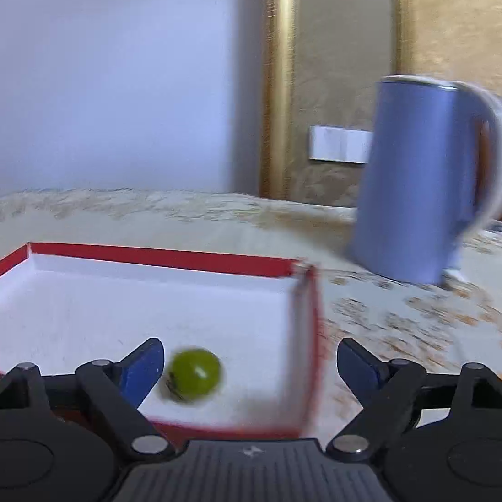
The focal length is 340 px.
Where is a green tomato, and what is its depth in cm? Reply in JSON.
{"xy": [195, 371], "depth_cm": 18.7}
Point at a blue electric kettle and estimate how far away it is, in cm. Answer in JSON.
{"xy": [416, 212], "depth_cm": 32.9}
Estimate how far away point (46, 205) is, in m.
0.580
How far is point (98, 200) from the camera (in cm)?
60.8
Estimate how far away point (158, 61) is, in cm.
81.1
